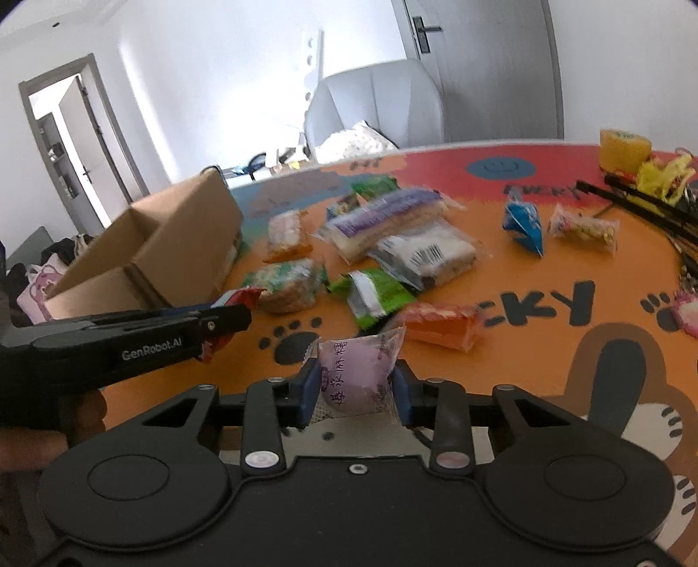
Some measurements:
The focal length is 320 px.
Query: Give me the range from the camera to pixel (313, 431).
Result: About 174 millimeters from the camera.
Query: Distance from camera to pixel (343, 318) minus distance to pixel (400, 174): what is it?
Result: Close to -196 millimeters.
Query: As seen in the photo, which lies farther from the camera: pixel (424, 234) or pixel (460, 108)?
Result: It's pixel (460, 108).
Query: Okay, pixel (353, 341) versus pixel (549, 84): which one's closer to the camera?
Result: I'd say pixel (353, 341).
